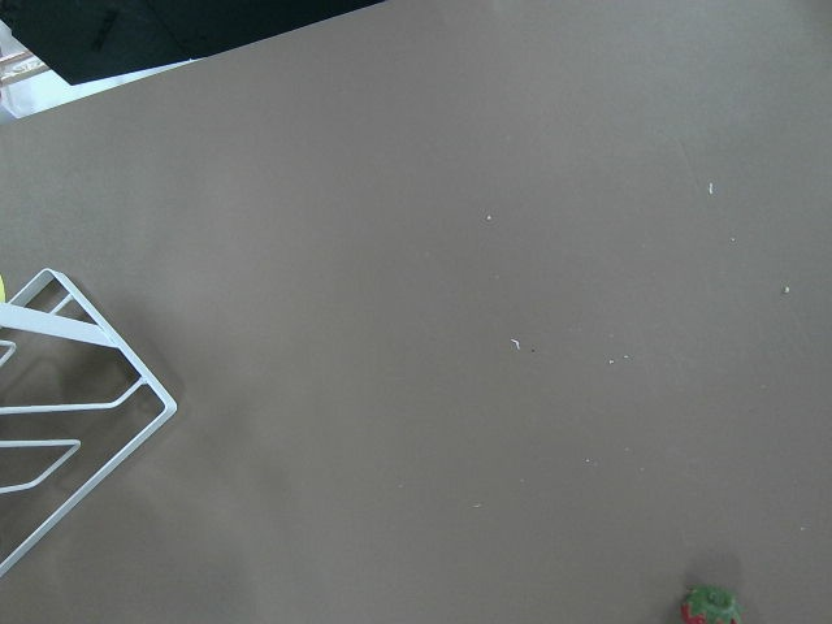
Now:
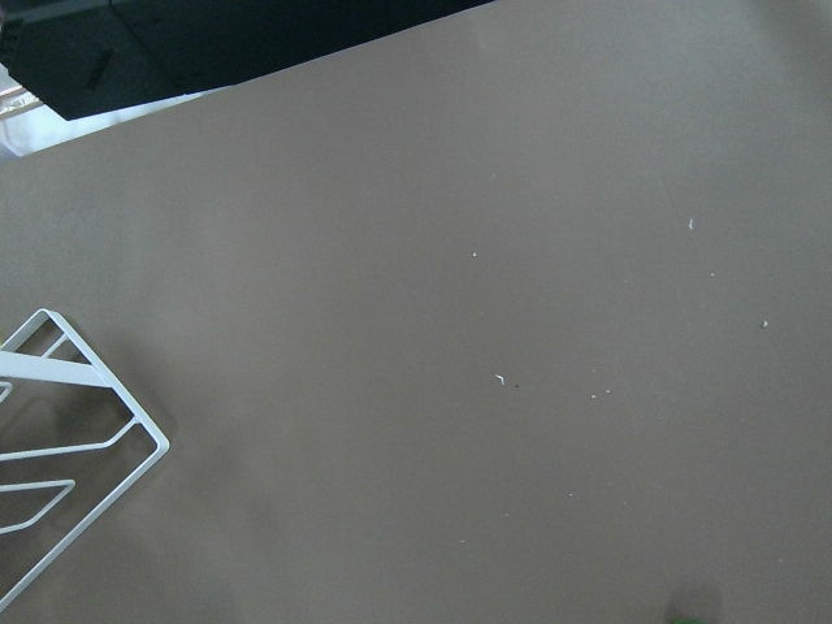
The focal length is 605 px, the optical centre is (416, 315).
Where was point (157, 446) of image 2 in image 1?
[165, 407]
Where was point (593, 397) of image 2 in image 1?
[610, 361]
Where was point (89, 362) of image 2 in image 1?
[94, 322]
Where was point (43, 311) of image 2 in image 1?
[47, 271]
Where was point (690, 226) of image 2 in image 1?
[710, 191]
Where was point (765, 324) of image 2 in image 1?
[786, 290]
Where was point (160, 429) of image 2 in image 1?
[167, 391]
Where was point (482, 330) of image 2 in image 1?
[497, 294]
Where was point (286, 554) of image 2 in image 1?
[296, 519]
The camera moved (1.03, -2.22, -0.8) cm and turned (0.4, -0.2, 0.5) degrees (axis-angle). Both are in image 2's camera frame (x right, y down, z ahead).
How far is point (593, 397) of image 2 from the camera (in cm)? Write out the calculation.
In image 1: (610, 361)
Lens distortion: small
With the camera's turn undone = (610, 361) rotated by (-0.4, 0.2, -0.5) degrees = (613, 364)
Disparity in y = 364 − 397 = -33 px
Pixels from centre = 364 − 315 = 49 px
Depth = (focal length × move down − pixels from centre × move ahead) ÷ disparity = (605 × (-2.22) − 49 × (-0.8)) ÷ (-33) = (-1343.1 − (-39.2)) ÷ (-33) = -1303.9 ÷ (-33) = 39.5 cm
